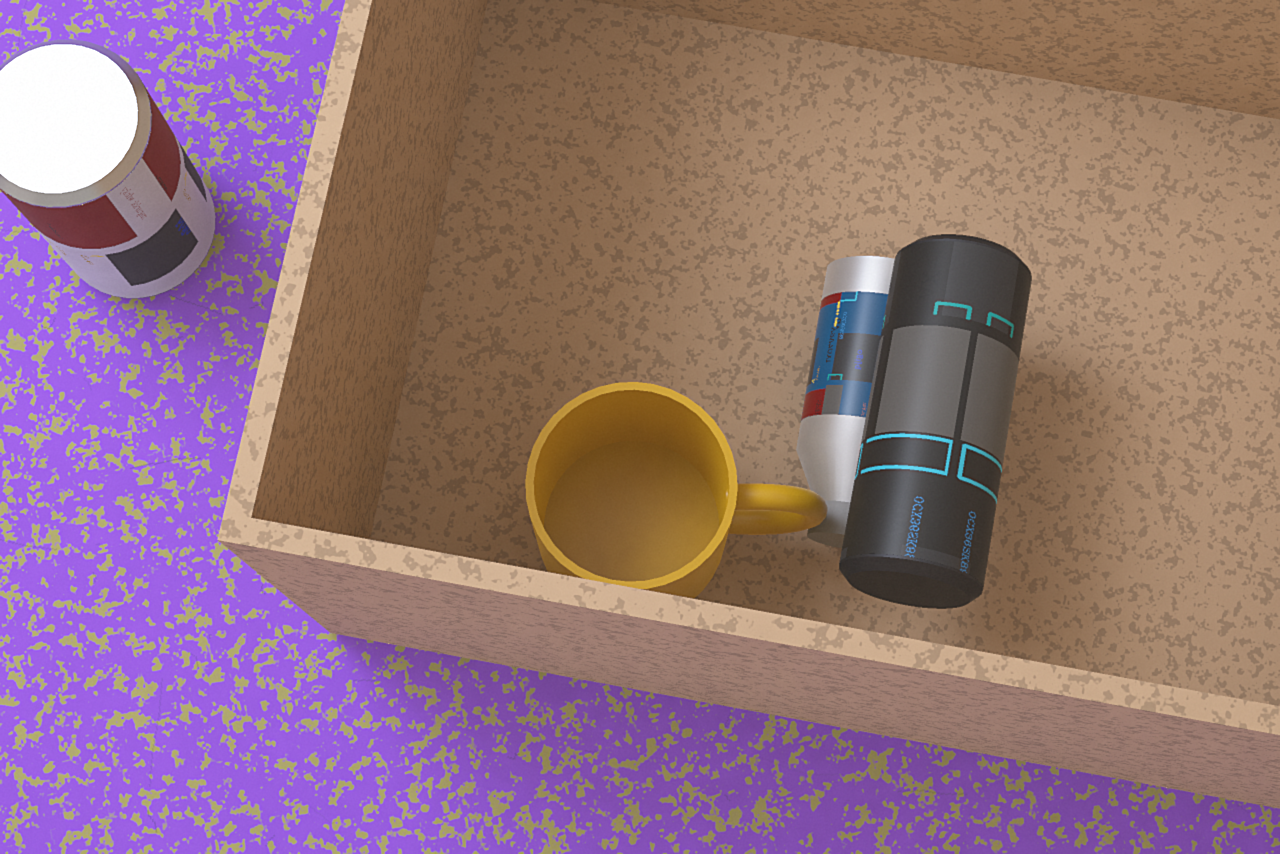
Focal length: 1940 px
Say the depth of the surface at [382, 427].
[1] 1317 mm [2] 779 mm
2

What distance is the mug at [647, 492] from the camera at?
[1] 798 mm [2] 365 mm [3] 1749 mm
1

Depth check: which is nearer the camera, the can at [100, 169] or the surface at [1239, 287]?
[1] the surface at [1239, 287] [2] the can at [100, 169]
2

